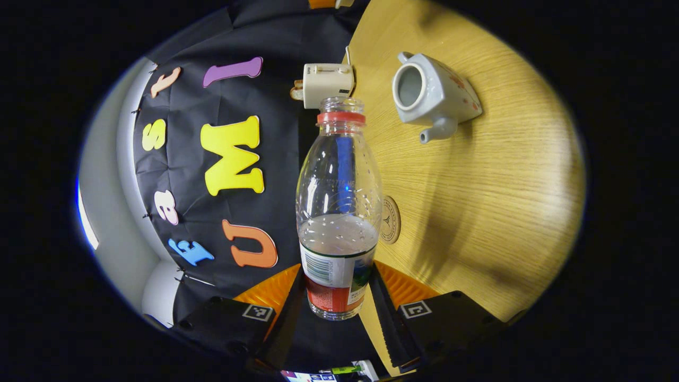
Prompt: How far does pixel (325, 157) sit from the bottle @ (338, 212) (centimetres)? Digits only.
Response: 3.8

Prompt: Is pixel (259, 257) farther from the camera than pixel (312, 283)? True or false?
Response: True.

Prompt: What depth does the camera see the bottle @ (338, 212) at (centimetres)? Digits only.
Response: 9.8

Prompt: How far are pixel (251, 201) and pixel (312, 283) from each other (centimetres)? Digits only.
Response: 62.0

